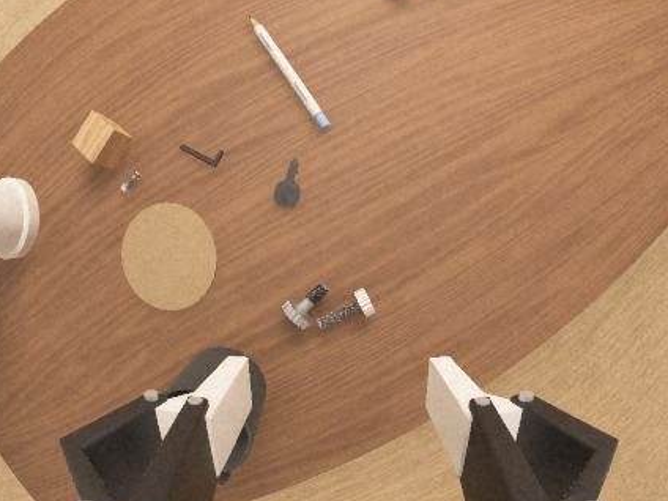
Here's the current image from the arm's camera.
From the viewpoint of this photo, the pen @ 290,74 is 28.4 centimeters away.
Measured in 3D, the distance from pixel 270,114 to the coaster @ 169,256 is 15.6 centimeters.
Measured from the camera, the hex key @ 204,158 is 29.2 centimeters away.
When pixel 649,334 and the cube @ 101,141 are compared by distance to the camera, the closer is the cube @ 101,141.
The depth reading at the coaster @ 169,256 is 29.7 centimeters.
